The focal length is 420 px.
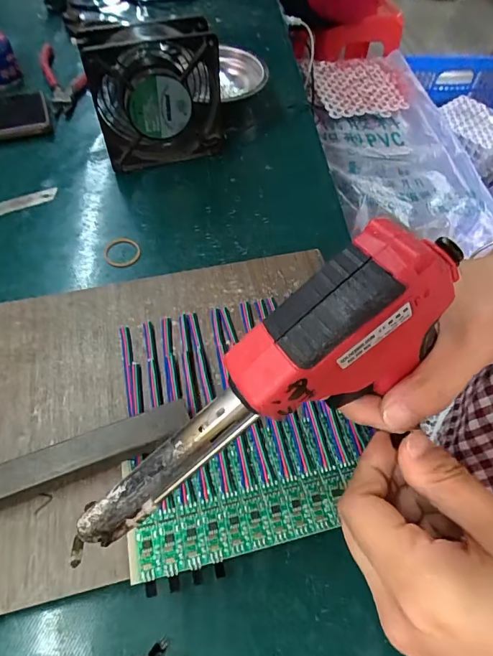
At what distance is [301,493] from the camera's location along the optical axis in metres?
0.24

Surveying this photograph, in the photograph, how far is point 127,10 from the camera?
643mm

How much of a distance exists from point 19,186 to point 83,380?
0.845ft

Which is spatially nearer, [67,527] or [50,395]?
[67,527]

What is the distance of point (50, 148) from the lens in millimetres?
458

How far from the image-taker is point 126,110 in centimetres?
39.7

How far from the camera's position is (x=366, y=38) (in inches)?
56.65

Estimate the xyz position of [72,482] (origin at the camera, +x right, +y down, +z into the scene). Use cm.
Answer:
(-10.1, 9.1, 24.5)

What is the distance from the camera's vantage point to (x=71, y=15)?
0.57 metres

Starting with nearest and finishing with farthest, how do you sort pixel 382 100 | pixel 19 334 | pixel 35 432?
1. pixel 35 432
2. pixel 19 334
3. pixel 382 100

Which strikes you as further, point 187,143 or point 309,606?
point 187,143

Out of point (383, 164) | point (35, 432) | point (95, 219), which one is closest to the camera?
point (35, 432)

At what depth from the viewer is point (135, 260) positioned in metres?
0.38

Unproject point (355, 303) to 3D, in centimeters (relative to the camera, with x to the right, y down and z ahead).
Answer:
(3.6, -0.8, 13.9)

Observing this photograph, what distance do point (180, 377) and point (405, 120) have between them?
1049 mm

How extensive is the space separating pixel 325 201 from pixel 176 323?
221 millimetres

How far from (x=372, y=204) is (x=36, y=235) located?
2.174ft

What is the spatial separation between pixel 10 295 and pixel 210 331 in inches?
7.38

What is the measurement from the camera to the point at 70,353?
0.29 meters

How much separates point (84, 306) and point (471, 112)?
4.741 feet

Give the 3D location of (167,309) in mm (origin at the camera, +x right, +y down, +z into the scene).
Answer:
(-59, -14, 312)

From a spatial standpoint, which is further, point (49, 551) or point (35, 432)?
point (35, 432)

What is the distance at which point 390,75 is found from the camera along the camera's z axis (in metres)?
1.15
